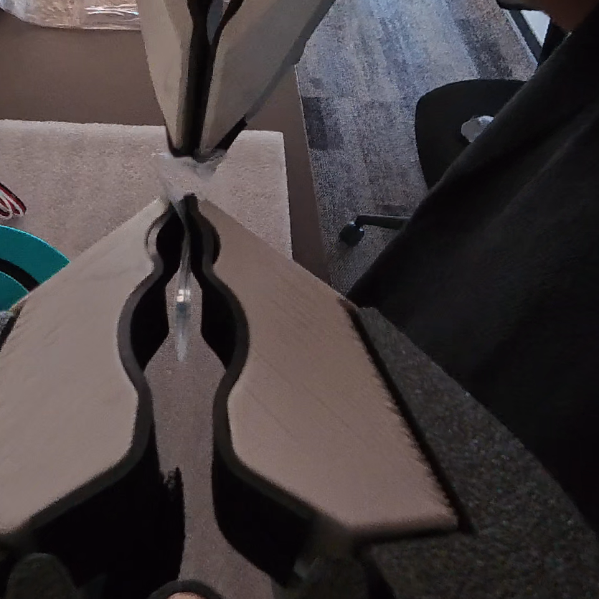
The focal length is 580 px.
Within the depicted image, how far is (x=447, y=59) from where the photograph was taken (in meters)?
2.283

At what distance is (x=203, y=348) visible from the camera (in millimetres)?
288

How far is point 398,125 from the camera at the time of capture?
2.038 meters

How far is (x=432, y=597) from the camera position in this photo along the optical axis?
0.064 meters

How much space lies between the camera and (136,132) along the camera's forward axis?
356 mm

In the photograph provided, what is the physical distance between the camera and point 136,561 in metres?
0.230

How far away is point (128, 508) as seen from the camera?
7.0cm

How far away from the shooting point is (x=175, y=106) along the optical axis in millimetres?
128
